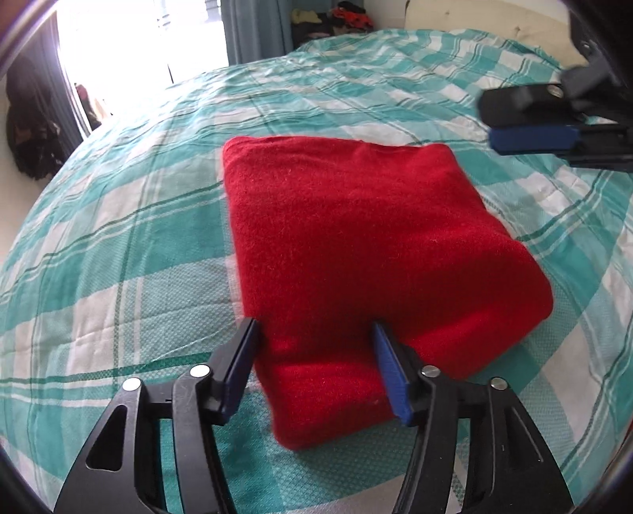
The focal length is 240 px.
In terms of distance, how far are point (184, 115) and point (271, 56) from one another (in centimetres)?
163.5

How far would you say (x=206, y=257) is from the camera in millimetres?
168

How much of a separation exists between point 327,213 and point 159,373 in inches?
5.49

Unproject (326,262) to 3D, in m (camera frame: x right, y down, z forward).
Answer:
(0.006, 0.001, 0.117)

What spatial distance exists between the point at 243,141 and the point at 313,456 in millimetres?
246

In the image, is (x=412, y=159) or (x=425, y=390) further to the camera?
(x=412, y=159)

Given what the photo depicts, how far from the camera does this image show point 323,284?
0.111 metres

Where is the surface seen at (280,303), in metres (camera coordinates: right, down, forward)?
(-0.015, 0.019, 0.109)

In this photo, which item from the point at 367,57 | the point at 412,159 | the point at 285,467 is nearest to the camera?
the point at 285,467

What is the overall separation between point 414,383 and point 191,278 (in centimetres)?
15.1

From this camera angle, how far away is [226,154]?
200 millimetres

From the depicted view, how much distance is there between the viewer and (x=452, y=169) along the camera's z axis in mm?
165

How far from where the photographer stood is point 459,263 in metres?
0.111

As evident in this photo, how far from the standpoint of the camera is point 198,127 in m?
0.336

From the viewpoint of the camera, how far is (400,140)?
0.884ft

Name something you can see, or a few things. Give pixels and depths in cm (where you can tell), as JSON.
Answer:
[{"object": "cream headboard", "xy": [474, 15]}, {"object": "folded red garment", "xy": [356, 245], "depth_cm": 12.1}]

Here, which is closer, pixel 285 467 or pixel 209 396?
pixel 209 396

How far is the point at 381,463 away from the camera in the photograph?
0.271ft
